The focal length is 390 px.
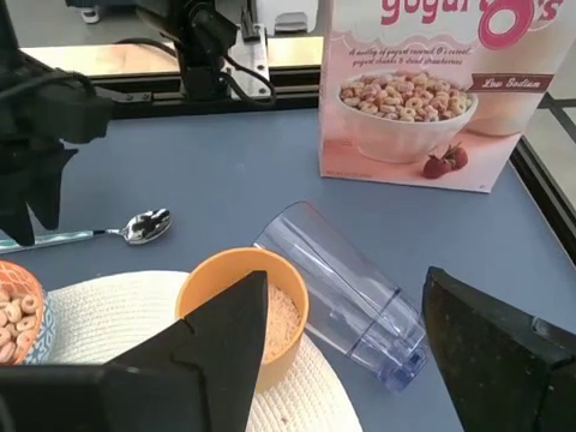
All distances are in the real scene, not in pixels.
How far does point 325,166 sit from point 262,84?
16.8 centimetres

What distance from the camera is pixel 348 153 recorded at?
410mm

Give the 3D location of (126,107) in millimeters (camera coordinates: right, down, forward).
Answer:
(-202, -136, 501)

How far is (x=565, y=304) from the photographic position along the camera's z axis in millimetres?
339

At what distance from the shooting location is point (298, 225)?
314 mm

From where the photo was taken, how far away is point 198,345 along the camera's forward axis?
0.065 m

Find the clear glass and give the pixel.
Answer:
(340,294)

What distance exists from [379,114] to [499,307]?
0.318 metres

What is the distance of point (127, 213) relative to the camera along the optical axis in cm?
41.4

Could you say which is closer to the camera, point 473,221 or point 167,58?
point 473,221

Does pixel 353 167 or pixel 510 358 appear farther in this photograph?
pixel 353 167

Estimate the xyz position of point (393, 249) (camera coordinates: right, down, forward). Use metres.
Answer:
(0.103, 0.032, 0.379)

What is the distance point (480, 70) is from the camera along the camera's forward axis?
12.71 inches

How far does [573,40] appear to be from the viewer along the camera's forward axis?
0.293 meters

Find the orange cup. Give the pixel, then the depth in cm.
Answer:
(282,318), 25.9 cm

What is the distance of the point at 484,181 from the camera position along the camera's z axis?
41.1 centimetres

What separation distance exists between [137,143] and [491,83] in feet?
1.280

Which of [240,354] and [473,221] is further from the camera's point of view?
[473,221]

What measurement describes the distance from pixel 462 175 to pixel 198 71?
12.90 inches
